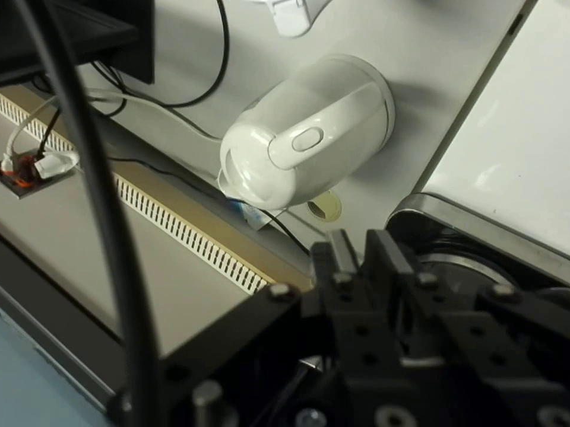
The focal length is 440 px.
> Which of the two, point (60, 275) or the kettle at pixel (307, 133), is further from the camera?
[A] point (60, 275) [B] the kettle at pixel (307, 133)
A
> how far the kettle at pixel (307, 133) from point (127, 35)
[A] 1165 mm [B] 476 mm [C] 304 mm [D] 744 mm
C
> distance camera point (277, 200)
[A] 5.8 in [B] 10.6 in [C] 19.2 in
C
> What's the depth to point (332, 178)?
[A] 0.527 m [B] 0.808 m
A
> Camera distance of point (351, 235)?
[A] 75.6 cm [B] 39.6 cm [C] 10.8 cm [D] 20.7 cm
A
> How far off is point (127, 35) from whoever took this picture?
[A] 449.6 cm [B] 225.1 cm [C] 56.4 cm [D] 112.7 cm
C
